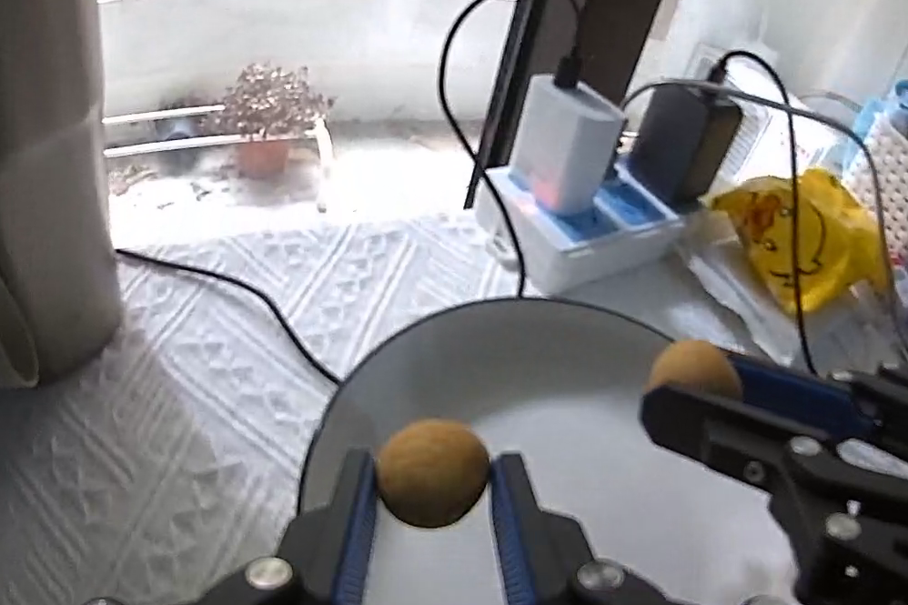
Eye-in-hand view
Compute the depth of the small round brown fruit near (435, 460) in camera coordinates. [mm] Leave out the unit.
110
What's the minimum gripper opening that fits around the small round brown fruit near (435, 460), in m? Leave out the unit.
0.023
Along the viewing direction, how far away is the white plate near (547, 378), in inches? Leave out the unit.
8.4
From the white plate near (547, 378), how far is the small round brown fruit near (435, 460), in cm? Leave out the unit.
11.2
